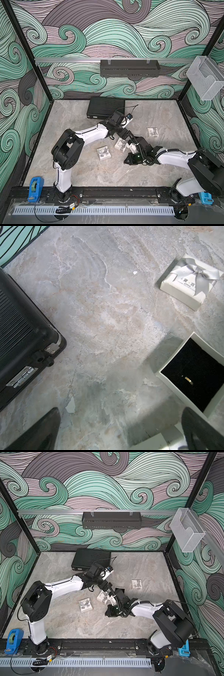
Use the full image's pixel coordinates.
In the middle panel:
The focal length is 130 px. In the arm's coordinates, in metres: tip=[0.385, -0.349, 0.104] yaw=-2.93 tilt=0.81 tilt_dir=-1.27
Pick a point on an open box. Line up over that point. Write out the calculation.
Open box: pixel (196, 373)
Spot straight below the gripper: (126, 399)
Gap right in the image ≈ 0.095 m
Gap up in the image ≈ 0.031 m
Image right, in the arm's axes = (cos(yaw), sin(yaw)) = (cos(-2.93), sin(-2.93)) = (-0.978, -0.210)
Image up, in the arm's axes = (-sin(yaw), cos(yaw)) = (0.210, -0.978)
Move = gap right × image right + gap up × image up = 0.095 × (-0.978, -0.210) + 0.031 × (0.210, -0.978) = (-0.086, -0.050) m
New position = tip + move = (0.385, -0.349) + (-0.086, -0.050) = (0.299, -0.399) m
Distance to move = √((-0.086)² + (-0.050)²) = 0.099 m
Lined up already (within 0.02 m)? 0.099 ≥ 0.02, so no
